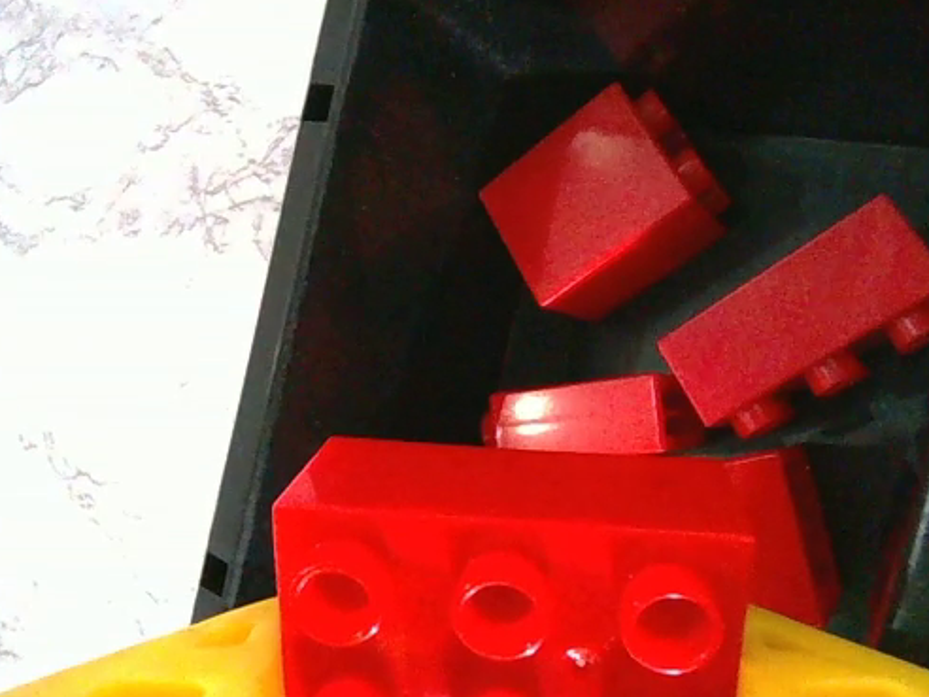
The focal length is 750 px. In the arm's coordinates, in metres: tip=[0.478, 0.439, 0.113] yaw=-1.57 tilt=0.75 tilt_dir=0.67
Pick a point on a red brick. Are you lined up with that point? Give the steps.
Red brick: pixel (508, 646)
Going straight down, the gripper lands at: (504, 644)
Offset right in the image ≈ 0.013 m
Offset up in the image ≈ 0.006 m
Image right, in the arm's axes = (cos(yaw), sin(yaw)) = (cos(-1.57), sin(-1.57)) = (0.001, -1.000)
Image up, in the arm's axes = (-sin(yaw), cos(yaw)) = (1.000, 0.001)
Move = offset right * image right + offset up * image up = 0.013 * (0.001, -1.000) + 0.006 * (1.000, 0.001) = (0.006, -0.013) m
Target = tip + move = (0.478, 0.439) + (0.006, -0.013) = (0.484, 0.426) m
Distance to move = sqrt(0.006^2 + (-0.013)^2) = 0.014 m
Lined up (within 0.02 m)? 0.014 < 0.02, so yes
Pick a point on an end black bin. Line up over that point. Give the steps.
End black bin: pixel (274, 371)
Going straight down, the gripper lands at: (504, 644)
Offset right in the image ≈ -0.053 m
Offset up in the image ≈ 0.039 m
Image right, in the arm's axes = (cos(yaw), sin(yaw)) = (cos(-1.57), sin(-1.57)) = (0.001, -1.000)
Image up, in the arm's axes = (-sin(yaw), cos(yaw)) = (1.000, 0.001)
Move = offset right * image right + offset up * image up = -0.053 * (0.001, -1.000) + 0.039 * (1.000, 0.001) = (0.039, 0.053) m
Target = tip + move = (0.478, 0.439) + (0.039, 0.053) = (0.517, 0.492) m
Distance to move = sqrt(0.039^2 + 0.053^2) = 0.066 m
Lined up before moving (within 0.02 m)? 0.066 >= 0.02, so no
